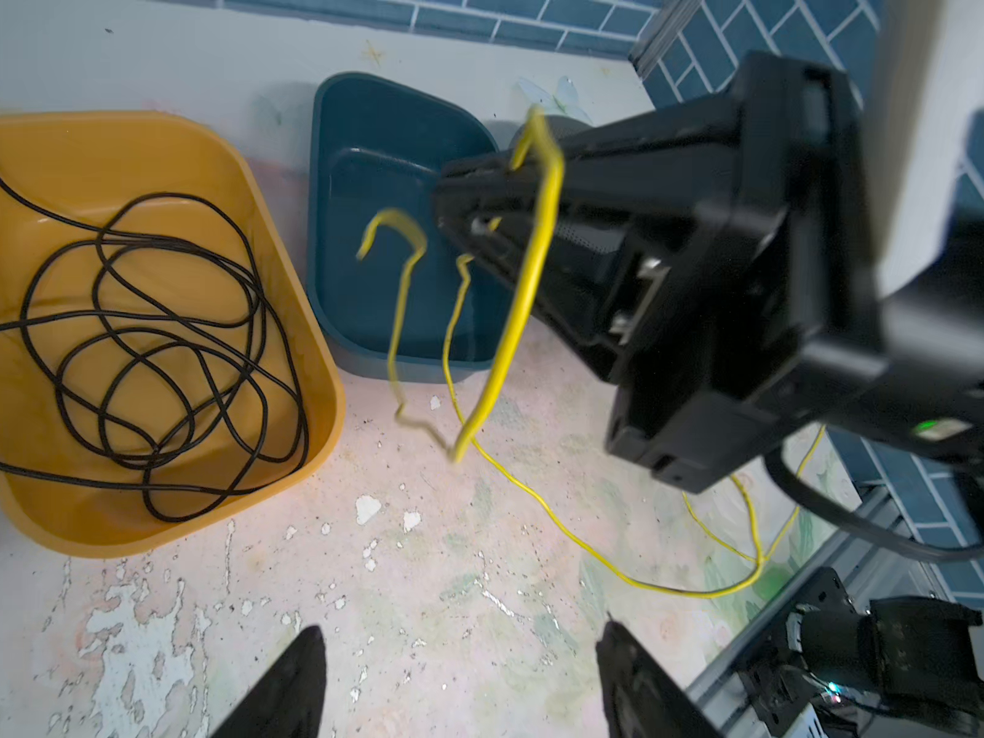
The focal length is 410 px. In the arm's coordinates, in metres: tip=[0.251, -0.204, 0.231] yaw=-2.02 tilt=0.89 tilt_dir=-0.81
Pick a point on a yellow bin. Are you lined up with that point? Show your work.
Yellow bin: at (76, 154)
Going straight down, the gripper lands at: (324, 593)
Error right in the picture ≈ -0.182 m
Error up in the picture ≈ 0.247 m
Picture right, in the arm's axes = (cos(yaw), sin(yaw)) = (cos(-2.02), sin(-2.02)) = (-0.434, -0.901)
Picture up, in the arm's axes = (-sin(yaw), cos(yaw)) = (0.901, -0.434)
Move = error right * picture right + error up * picture up = -0.182 * (-0.434, -0.901) + 0.247 * (0.901, -0.434) = (0.302, 0.057) m
New position = tip + move = (0.251, -0.204) + (0.302, 0.057) = (0.553, -0.147) m
Length of the move = sqrt(0.302^2 + 0.057^2) = 0.307 m
Lined up (within 0.02 m)? 0.307 >= 0.02, so no
